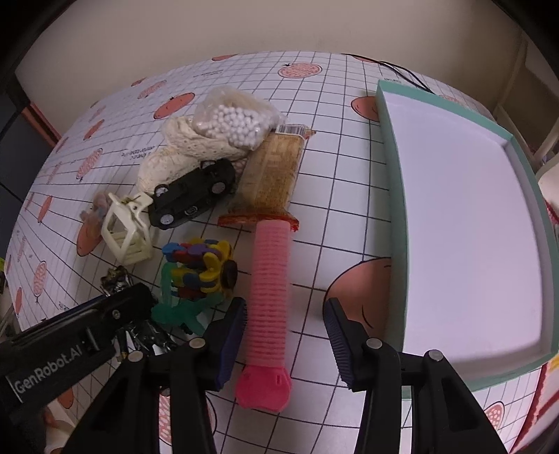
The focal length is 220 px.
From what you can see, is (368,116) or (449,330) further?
(368,116)

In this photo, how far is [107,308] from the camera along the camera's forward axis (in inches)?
3.01

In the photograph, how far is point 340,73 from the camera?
234mm

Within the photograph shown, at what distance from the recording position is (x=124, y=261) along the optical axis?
0.126 meters

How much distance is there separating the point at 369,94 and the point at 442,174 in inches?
5.70

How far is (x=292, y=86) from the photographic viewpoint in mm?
224

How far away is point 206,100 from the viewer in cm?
14.3

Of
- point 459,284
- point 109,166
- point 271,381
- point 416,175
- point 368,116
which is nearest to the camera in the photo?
point 271,381

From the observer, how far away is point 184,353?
0.066 metres

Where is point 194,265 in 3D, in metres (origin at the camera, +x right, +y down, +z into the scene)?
(-0.049, 0.011, 0.111)

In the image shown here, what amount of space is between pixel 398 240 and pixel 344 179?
0.219 feet

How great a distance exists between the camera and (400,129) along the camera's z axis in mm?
174

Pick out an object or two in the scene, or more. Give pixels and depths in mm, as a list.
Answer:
- pink hair roller (269, 290): 110 mm
- brown snack packet (273, 174): 139 mm
- black toy car (192, 194): 139 mm
- teal-rimmed tray (394, 195): 134 mm
- multicoloured foam-piece toy (202, 265): 110 mm

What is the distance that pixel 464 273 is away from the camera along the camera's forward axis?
0.119 metres

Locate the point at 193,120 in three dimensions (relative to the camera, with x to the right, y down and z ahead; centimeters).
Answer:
(-6.9, -9.6, 13.4)

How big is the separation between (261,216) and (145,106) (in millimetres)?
358

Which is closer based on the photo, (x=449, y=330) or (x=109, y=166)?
(x=449, y=330)

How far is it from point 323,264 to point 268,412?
4.10 inches
